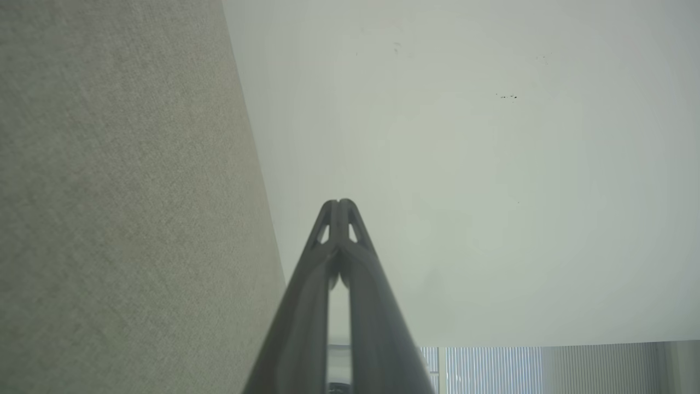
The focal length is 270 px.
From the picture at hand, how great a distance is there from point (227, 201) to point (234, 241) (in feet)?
0.154

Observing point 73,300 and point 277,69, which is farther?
point 277,69

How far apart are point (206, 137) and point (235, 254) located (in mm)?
135

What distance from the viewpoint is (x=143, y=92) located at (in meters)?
0.167

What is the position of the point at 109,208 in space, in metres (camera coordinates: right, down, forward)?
(-0.137, 0.012, 0.145)

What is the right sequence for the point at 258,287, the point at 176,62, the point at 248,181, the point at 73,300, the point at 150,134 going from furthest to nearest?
the point at 258,287 > the point at 248,181 > the point at 176,62 > the point at 150,134 > the point at 73,300

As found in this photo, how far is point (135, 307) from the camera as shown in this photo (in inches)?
6.51

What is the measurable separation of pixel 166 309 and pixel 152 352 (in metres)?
0.029

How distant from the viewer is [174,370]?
20.2 cm

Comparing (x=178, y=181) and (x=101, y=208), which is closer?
(x=101, y=208)

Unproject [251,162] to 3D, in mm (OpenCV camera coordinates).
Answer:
(-128, -33, 344)

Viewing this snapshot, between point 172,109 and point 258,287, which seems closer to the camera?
point 172,109

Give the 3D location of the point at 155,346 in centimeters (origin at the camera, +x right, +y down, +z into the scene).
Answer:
(-14.0, 11.3, 18.2)

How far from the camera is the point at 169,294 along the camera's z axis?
195 mm

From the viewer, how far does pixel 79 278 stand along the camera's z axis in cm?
13.0

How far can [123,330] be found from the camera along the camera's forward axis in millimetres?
157

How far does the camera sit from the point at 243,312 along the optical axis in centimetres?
32.0

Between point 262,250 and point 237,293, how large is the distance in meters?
0.088

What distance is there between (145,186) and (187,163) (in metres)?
0.046

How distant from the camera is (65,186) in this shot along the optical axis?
0.122 metres

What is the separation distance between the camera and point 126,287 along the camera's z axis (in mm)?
158

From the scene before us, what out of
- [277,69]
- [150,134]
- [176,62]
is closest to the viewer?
[150,134]

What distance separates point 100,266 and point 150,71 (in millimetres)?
125
